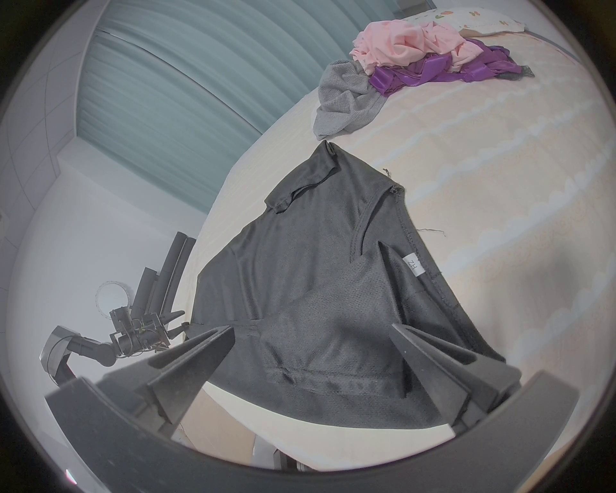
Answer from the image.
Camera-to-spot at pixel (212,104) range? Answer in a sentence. Along the camera's viewing axis, the spot at pixel (212,104) is 1.059 metres out.
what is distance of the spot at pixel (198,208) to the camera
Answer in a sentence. In this image, the depth of the spot at pixel (198,208) is roughly 2.301 metres.
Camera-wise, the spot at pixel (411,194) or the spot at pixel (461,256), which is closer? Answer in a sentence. Between the spot at pixel (411,194) and the spot at pixel (461,256), the one that comes first in depth is the spot at pixel (461,256).
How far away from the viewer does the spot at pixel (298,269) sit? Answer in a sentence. The estimated depth of the spot at pixel (298,269) from the camera is 0.202 metres.
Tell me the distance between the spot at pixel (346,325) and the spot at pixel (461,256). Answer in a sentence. The spot at pixel (346,325) and the spot at pixel (461,256) are 0.108 metres apart.
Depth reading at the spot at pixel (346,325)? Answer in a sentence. From the viewpoint of this photo, the spot at pixel (346,325) is 0.135 metres away.
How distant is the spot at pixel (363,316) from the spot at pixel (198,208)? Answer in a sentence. From the spot at pixel (198,208) to the spot at pixel (363,316) it is 2.881 metres.
